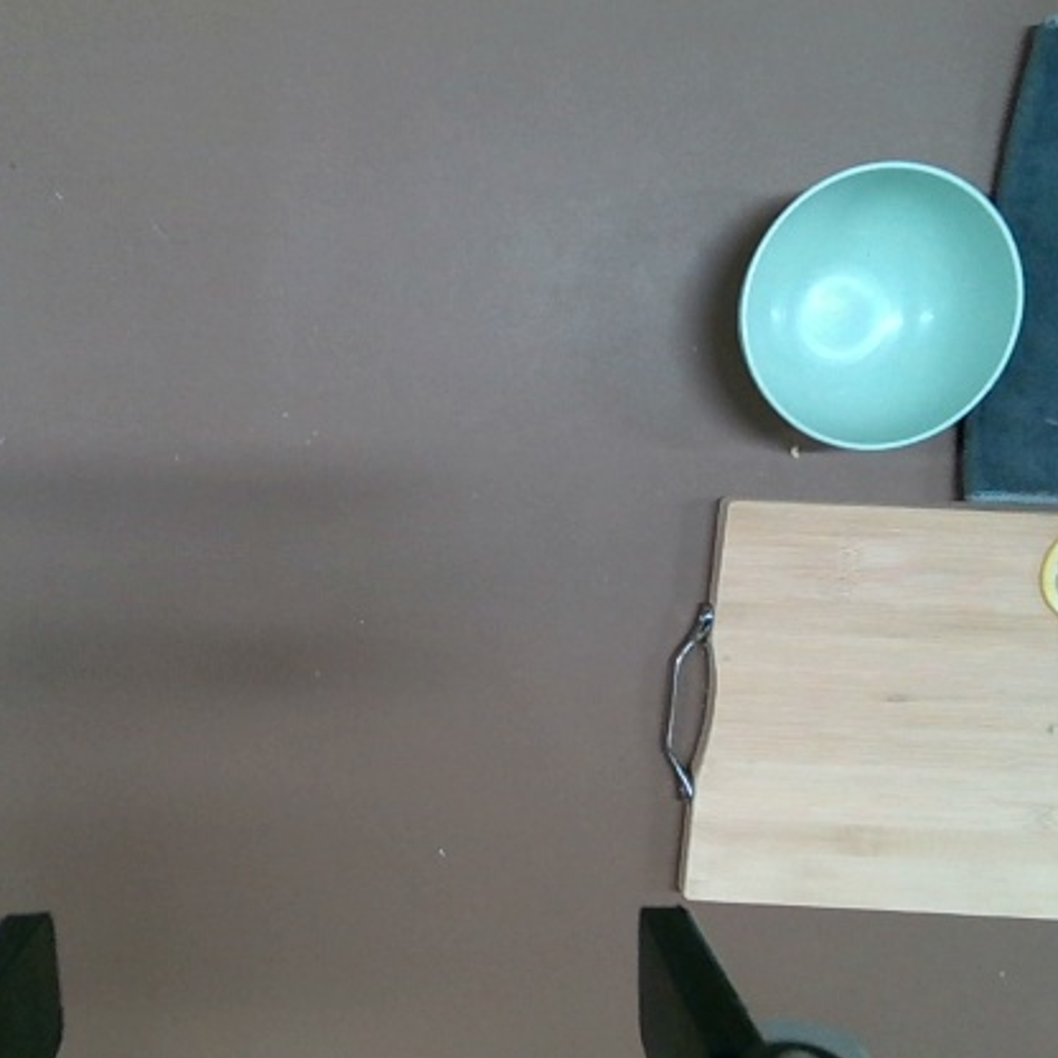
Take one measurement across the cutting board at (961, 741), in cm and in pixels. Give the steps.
Physical size ≈ 23.7 cm
Opposite edges: (952, 911), (974, 509)
Apparent size = √((974 - 952)² + (911 - 509)²) = 403 px
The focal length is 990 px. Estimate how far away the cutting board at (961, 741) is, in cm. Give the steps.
Depth = focal length · physical size / apparent size = 990 · 23.7 / 403 = 58.2 cm
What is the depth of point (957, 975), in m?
0.586
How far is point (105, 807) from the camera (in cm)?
58.2
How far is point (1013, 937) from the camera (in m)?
0.580
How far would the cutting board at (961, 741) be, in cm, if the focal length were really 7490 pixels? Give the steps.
Depth = focal length · physical size / apparent size = 7490 · 23.7 / 403 = 440.5 cm
